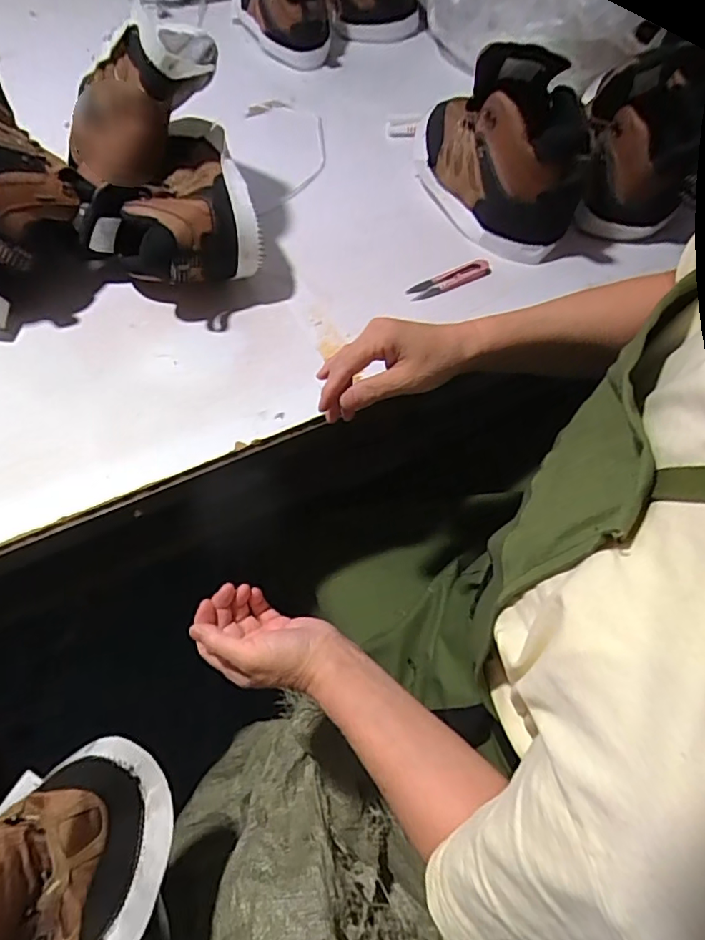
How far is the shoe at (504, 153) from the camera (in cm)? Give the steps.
Edge pixels: (506, 42), (506, 259)
Real size across the view ≈ 24.9 cm
Apparent size = 259 - 42 = 217 px
Focal length ≈ 550 px
Depth = focal length · real size / apparent size = 550 · 24.9 / 217 = 63.1 cm
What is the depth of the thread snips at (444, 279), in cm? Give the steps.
Edge pixels: (408, 296), (489, 264)
Real size across the view ≈ 9.8 cm
Apparent size = √((489 - 408)² + (296 - 264)²) = 87 px
Depth = focal length · real size / apparent size = 550 · 9.8 / 87 = 62.0 cm
